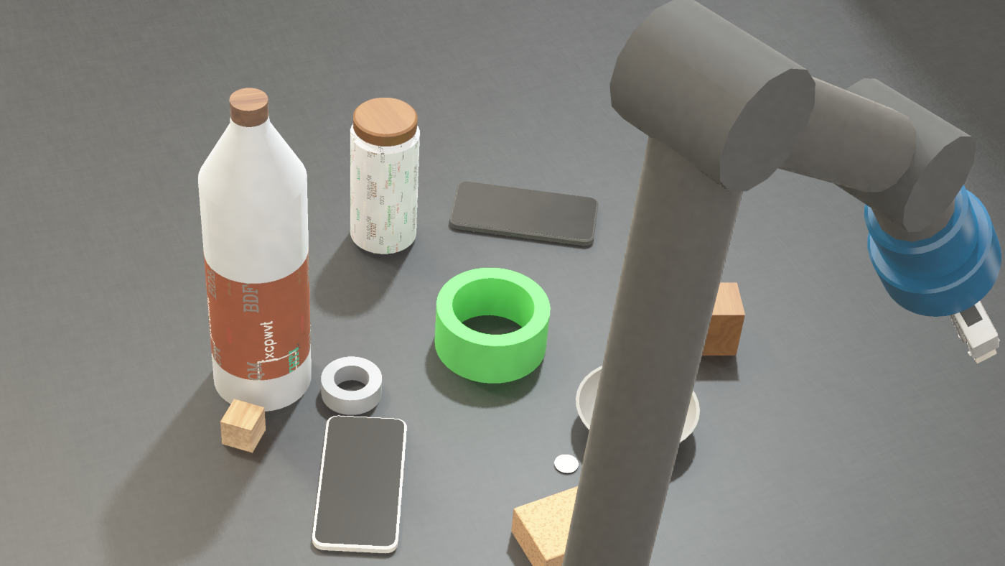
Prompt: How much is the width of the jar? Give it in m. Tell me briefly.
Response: 0.06 m wide.

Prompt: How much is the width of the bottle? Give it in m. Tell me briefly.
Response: 0.09 m wide.

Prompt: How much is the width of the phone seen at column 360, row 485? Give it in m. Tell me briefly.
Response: 0.07 m wide.

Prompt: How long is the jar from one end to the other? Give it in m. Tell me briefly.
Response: 0.16 m.

